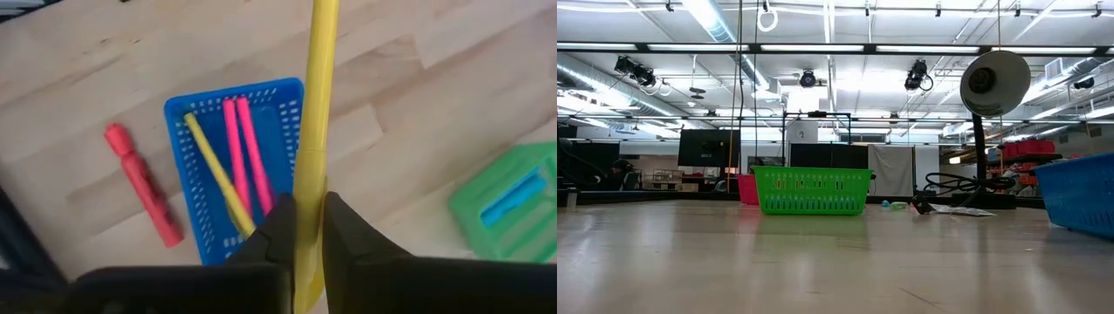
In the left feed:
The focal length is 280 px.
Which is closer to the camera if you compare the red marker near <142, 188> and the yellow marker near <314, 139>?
the yellow marker

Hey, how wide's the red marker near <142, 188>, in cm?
1.9 centimetres

